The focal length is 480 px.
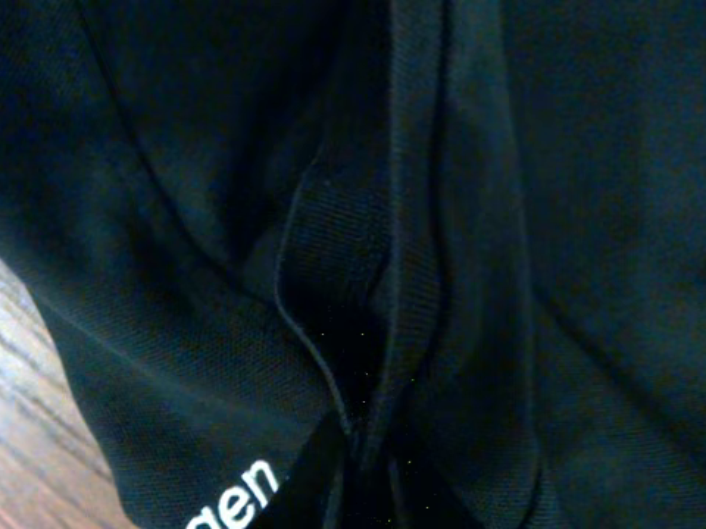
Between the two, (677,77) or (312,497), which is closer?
(312,497)

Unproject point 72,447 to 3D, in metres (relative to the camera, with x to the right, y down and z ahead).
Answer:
(-0.076, 0.050, 0.131)

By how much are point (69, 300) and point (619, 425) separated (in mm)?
149

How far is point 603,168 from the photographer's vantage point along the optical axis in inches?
5.30

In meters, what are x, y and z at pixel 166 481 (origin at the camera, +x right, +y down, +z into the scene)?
(-0.047, 0.055, 0.123)

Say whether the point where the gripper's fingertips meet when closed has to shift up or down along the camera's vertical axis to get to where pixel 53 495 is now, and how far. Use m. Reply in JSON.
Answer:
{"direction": "down", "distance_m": 0.028}

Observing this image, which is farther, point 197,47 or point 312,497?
point 197,47

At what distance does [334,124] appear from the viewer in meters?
0.136

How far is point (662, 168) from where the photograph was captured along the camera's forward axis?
135mm

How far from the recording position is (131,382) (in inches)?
5.08

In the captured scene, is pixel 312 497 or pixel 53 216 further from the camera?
pixel 53 216

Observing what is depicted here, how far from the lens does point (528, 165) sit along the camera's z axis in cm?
13.4

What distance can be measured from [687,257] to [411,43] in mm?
99

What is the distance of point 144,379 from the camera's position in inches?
5.03

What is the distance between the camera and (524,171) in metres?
0.133

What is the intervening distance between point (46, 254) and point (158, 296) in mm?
33

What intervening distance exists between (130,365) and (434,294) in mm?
83

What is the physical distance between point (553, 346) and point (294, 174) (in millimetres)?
86

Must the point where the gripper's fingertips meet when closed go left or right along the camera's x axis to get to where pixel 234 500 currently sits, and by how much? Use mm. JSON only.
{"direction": "left", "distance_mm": 32}

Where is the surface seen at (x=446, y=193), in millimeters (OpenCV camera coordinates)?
(26, -20, 130)

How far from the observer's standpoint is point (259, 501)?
120mm

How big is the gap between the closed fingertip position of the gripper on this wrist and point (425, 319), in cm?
3.9

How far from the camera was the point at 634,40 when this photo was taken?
138 millimetres

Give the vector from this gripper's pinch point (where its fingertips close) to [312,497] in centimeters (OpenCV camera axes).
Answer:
(-0.7, -0.5, -3.4)

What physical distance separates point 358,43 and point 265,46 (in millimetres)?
27
